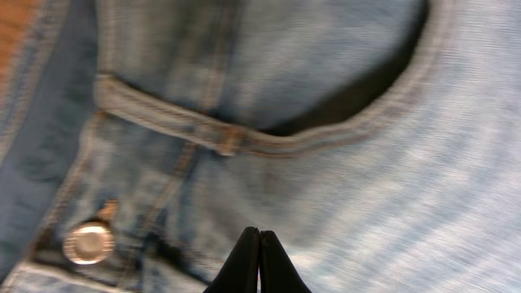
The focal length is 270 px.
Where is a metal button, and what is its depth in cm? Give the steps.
Location: (89, 241)
Opposite edges: (64, 243), (113, 243)
Size in the image = 113 - 64 = 49 px
Actual size ≈ 2.0 cm
Distance from the camera = focal length * actual size / size in the image = 270 * 2.0 / 49 = 11.0 cm
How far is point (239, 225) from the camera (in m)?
0.121
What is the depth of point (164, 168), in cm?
10.6
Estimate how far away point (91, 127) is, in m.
0.100
